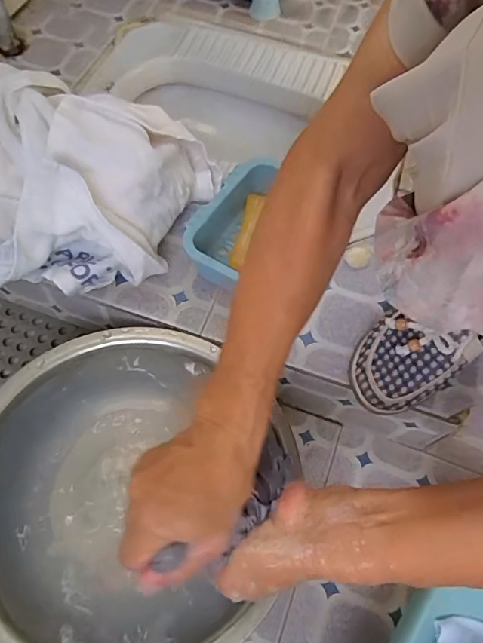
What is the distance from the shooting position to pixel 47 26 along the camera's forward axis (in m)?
0.766

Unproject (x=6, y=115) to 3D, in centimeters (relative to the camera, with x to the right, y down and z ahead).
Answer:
(-25.1, -21.5, 49.1)

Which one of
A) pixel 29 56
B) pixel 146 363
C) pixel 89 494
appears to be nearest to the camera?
pixel 89 494

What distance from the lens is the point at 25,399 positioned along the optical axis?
465 millimetres

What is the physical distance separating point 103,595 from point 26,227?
36.2 cm

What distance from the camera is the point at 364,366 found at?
0.472m

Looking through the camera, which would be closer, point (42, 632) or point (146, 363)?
point (42, 632)

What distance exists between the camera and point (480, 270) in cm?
17.1

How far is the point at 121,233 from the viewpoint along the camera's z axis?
0.464 metres

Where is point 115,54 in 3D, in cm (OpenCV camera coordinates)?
(-20.7, -42.7, 75.9)

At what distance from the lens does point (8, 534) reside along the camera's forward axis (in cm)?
40.3

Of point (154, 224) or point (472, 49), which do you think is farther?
point (154, 224)

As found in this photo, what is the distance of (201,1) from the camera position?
82.8 centimetres

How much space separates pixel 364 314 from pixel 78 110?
0.383 meters

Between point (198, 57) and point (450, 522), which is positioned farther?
point (198, 57)

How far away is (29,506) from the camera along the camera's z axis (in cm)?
42.1

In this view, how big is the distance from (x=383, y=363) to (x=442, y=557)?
215mm

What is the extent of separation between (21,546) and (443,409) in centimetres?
43.2

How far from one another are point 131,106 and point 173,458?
0.405 metres

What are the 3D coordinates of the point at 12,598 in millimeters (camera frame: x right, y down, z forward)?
(-199, 242, 377)

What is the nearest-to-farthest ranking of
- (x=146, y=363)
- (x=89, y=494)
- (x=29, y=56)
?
(x=89, y=494) < (x=146, y=363) < (x=29, y=56)

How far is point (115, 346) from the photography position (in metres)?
0.504

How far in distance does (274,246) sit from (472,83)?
7.26 inches
